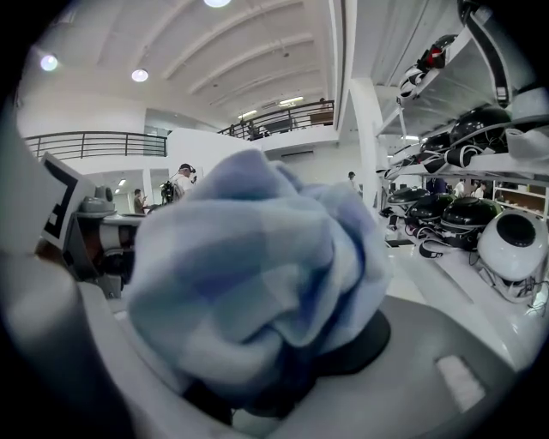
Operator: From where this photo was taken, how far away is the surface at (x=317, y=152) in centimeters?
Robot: 407 centimeters
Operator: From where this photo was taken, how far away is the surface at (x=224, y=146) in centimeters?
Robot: 262 centimeters
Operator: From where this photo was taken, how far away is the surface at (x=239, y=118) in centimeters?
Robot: 526 centimeters
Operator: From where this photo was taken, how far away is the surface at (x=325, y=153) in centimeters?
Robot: 401 centimeters
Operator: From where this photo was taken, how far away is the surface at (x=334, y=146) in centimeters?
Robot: 386 centimeters
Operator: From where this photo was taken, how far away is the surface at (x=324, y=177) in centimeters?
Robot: 423 centimeters
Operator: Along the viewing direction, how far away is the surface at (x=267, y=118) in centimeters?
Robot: 371 centimeters
